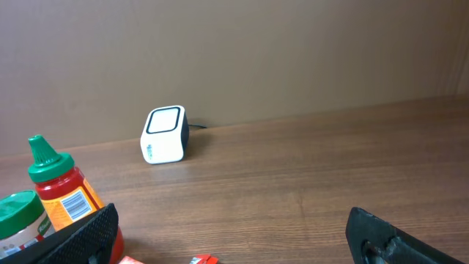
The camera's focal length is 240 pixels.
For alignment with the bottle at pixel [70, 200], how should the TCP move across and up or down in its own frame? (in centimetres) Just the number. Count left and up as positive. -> [17.5, -10.3]
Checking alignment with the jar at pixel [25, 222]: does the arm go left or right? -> left
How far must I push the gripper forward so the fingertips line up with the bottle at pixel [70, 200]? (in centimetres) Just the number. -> 12.8
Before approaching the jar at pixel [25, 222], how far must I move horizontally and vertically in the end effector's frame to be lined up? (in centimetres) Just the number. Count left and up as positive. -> [25.5, -15.1]
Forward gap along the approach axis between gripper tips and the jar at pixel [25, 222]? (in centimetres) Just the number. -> 14.4
